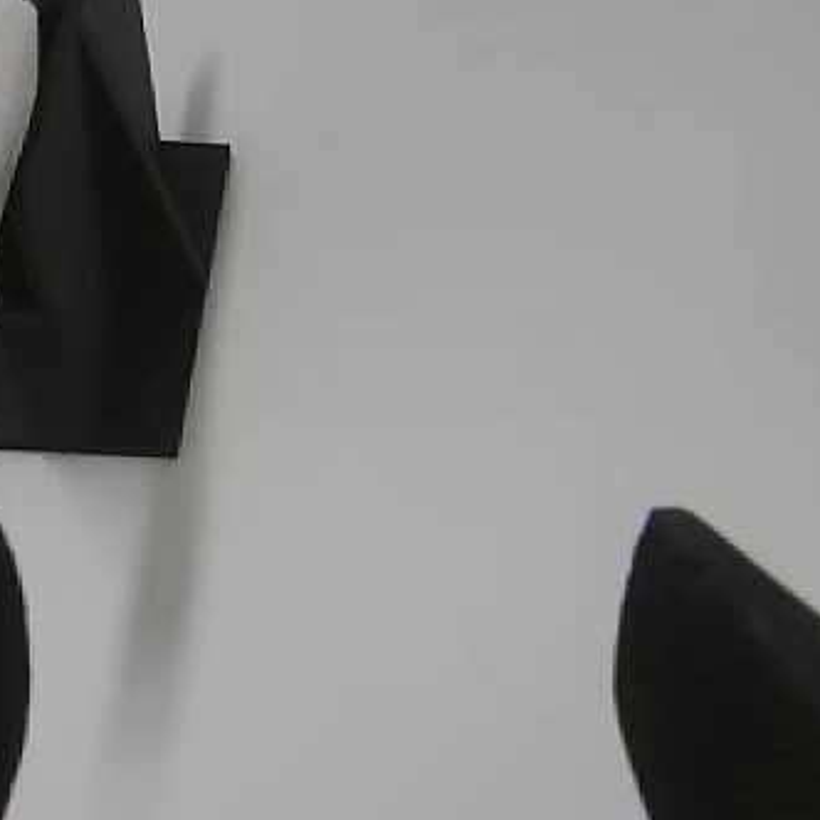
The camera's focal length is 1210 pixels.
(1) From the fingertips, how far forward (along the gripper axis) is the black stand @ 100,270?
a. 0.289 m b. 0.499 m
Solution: a
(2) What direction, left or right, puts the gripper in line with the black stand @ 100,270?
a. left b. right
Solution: a
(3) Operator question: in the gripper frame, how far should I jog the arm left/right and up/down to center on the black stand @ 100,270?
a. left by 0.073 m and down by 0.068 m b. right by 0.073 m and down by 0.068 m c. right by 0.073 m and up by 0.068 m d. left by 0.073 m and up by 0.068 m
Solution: a
